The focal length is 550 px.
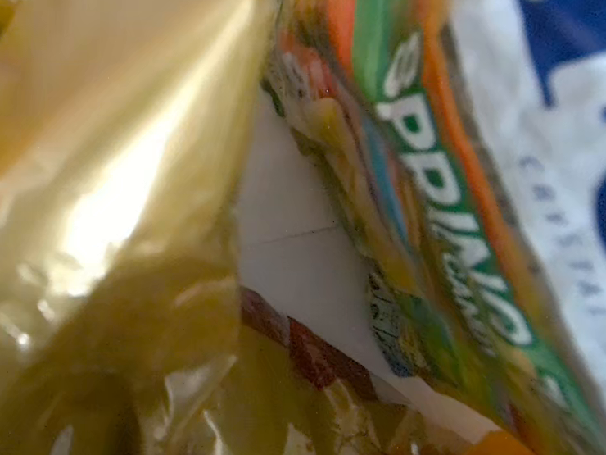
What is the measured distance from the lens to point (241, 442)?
10.3 centimetres

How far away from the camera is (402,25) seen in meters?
0.079

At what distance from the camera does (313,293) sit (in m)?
0.179

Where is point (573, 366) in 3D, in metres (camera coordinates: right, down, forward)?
(0.031, 0.015, 0.082)

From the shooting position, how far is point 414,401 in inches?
7.26

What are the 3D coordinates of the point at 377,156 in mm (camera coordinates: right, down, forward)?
(11, -11, 100)

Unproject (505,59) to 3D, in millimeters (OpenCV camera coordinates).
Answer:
(20, -17, 67)

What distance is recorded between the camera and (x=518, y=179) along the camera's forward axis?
0.238 feet

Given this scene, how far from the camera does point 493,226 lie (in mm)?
79

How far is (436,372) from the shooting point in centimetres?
15.3

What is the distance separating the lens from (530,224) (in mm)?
75

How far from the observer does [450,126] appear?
0.249ft
